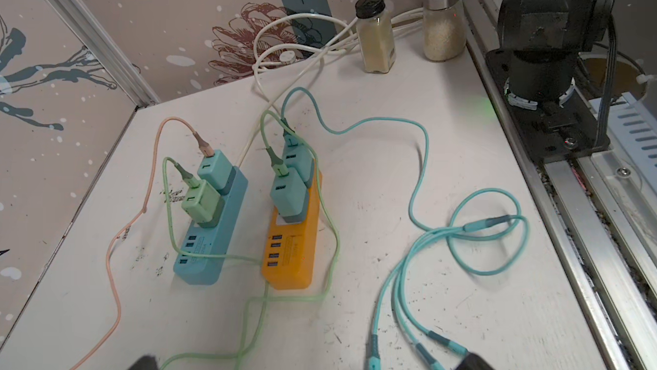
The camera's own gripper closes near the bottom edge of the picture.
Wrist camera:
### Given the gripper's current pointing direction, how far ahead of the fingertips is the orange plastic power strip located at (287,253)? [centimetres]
22.8cm

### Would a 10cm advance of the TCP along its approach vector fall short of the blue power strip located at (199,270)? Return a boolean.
true

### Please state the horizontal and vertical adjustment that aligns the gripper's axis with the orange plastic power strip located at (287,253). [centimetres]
left by 2.1cm, down by 14.3cm

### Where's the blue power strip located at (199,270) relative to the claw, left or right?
left

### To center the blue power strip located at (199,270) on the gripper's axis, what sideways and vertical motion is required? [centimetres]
left by 12.8cm, down by 17.9cm

